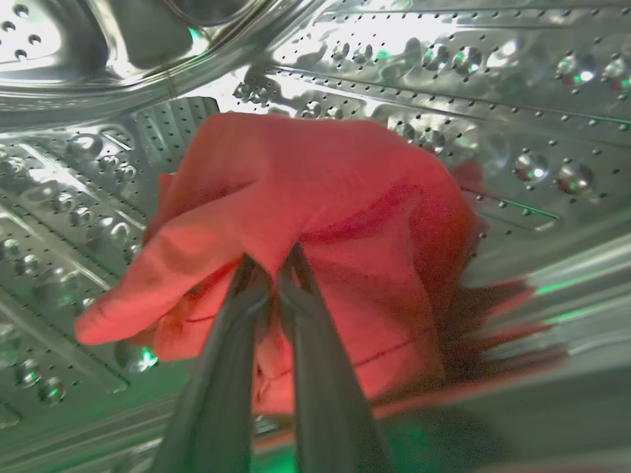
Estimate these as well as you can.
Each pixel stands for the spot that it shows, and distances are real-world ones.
**What is the Euclidean distance between the point at (x=62, y=288) and the point at (x=71, y=22)?**
Approx. 189mm.

**Work out which of the point at (x=62, y=288) and the point at (x=110, y=136) is closer to the camera.**
The point at (x=62, y=288).

**Please tell me the depth of the point at (x=71, y=22) as seen from the camera.**
Approx. 206mm.

**How far does the camera sit from the point at (x=20, y=237)?**
Approx. 190mm.

